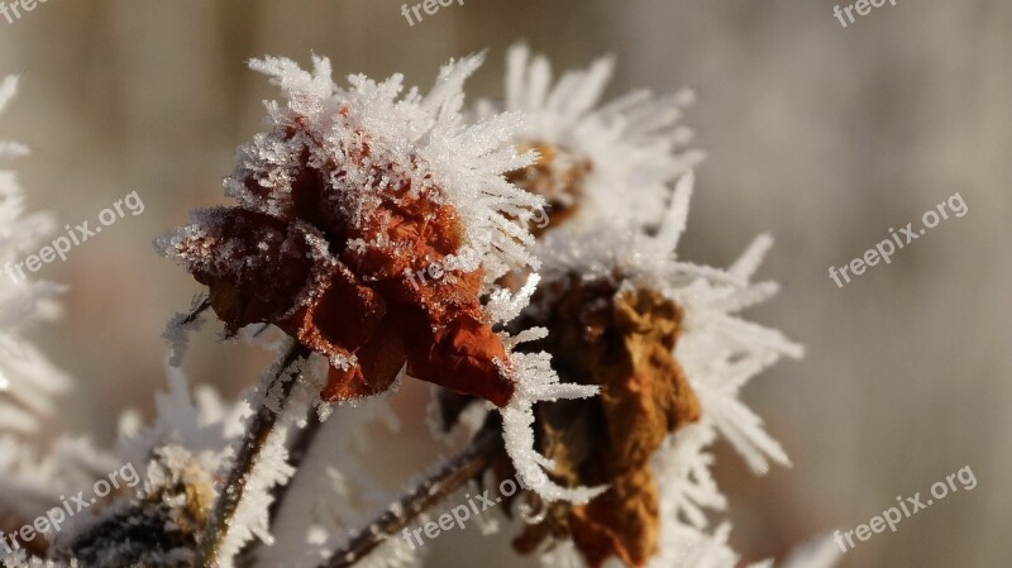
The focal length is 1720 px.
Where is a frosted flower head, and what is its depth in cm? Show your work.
Position in the image: (368, 232)
Opposite edges: (247, 144), (512, 380)
Size in pixels = sqrt((512 - 247)^2 + (380 - 144)^2) = 355 px
Real size: about 3.0 cm
Depth = focal length * real size / size in pixels = 1720 * 3.0 / 355 = 14.5 cm
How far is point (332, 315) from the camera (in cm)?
14.5
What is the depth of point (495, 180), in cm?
14.7
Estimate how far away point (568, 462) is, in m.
0.180
